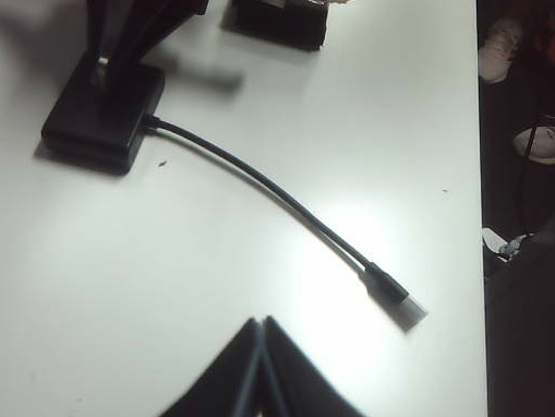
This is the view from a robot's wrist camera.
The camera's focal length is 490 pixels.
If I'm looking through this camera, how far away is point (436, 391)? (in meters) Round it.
0.26 meters or so.
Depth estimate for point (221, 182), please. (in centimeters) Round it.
30 centimeters or so.
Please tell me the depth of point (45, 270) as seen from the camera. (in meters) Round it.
Depth: 0.26 meters.
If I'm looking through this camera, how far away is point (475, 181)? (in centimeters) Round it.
About 33 centimeters.
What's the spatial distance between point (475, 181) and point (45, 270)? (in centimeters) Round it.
I'd say 27 centimeters.
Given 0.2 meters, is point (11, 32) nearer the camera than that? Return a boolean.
False
